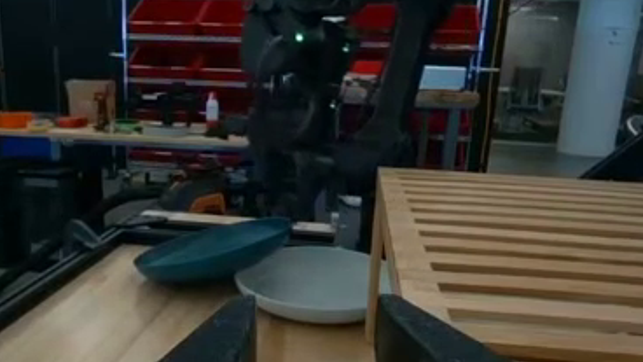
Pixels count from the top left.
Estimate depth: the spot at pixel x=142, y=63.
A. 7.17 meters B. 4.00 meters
B
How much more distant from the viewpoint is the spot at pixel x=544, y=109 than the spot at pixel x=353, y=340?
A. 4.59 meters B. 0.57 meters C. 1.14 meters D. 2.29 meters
A
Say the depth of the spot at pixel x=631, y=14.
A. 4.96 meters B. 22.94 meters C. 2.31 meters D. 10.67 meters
A
